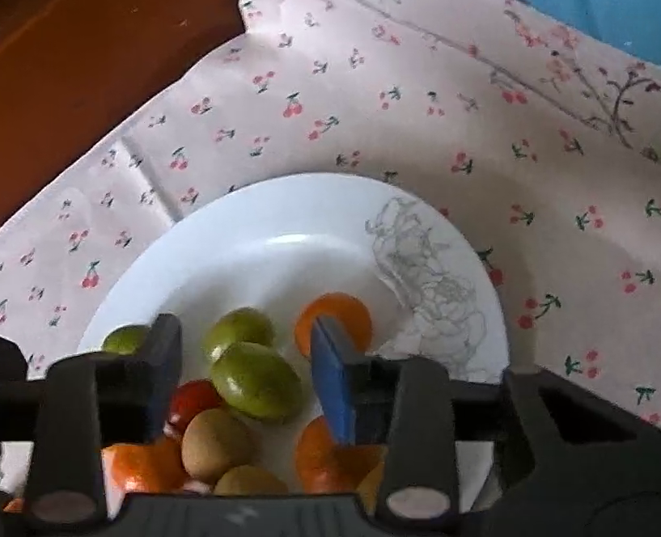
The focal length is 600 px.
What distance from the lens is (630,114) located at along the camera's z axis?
0.171 metres

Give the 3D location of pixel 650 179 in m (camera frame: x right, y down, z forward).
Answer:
(0.111, -0.026, 0.186)

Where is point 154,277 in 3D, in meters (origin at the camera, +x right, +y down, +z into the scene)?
(-0.088, 0.006, 0.294)

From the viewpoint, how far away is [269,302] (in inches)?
10.62

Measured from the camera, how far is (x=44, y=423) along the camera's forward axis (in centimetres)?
7.1

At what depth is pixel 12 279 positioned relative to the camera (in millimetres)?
356

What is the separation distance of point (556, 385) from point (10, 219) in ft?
1.302

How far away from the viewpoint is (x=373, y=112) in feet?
1.006

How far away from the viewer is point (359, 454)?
195 mm

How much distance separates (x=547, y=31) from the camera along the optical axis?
0.573 ft

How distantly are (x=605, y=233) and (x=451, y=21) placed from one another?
0.104 meters

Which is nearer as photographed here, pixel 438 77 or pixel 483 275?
pixel 483 275

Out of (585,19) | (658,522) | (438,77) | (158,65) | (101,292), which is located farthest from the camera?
(158,65)

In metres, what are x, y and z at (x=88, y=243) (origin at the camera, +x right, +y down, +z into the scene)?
(-0.146, -0.013, 0.345)

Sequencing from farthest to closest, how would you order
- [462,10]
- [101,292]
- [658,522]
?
[101,292] > [462,10] > [658,522]

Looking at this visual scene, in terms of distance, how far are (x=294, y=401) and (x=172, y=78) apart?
0.844 ft

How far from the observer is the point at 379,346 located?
240 millimetres

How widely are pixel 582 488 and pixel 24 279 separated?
1.201 ft

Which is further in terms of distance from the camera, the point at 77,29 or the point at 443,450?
the point at 77,29

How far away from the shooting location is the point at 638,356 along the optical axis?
0.193m

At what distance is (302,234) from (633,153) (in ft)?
0.492

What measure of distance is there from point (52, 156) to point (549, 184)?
12.47 inches

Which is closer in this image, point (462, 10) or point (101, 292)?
point (462, 10)
